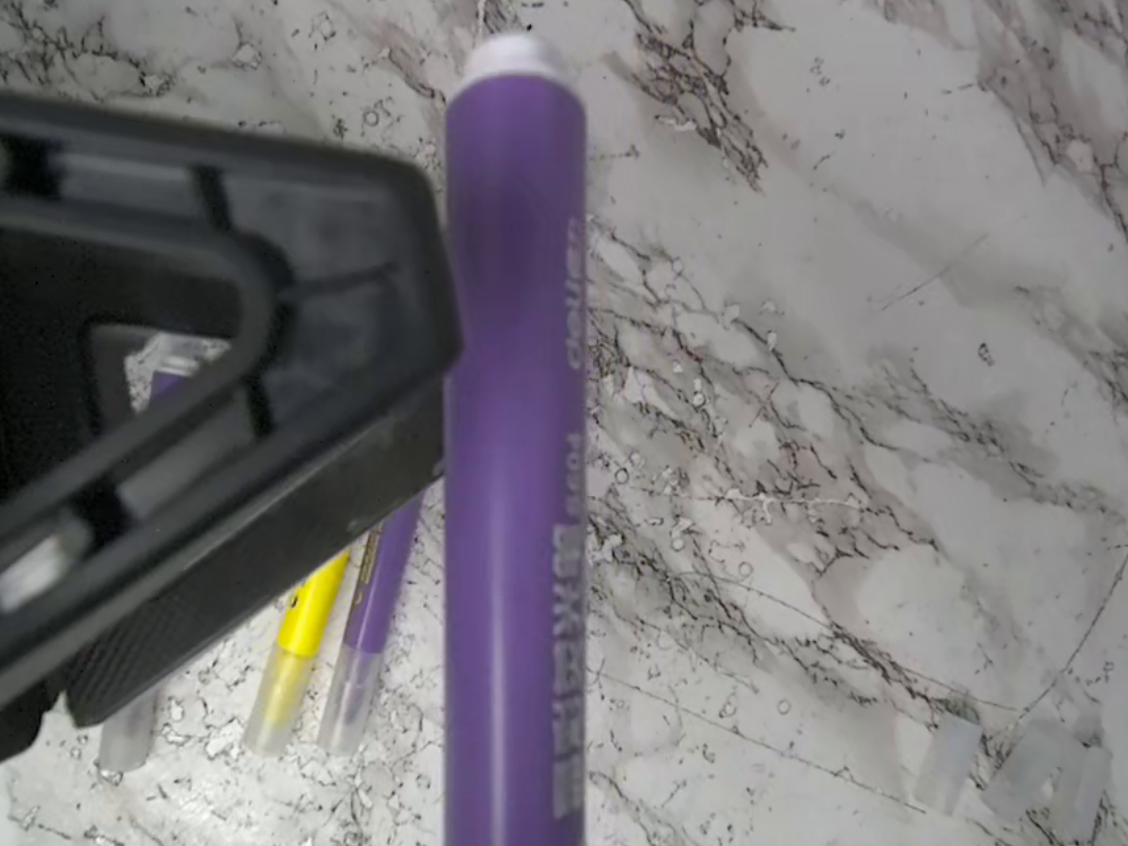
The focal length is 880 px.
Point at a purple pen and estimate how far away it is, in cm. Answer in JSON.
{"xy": [513, 113], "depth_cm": 9.0}
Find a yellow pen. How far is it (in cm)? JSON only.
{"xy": [285, 662], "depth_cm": 30.7}
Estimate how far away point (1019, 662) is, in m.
0.362
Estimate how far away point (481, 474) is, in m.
0.089
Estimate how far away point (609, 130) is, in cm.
32.7
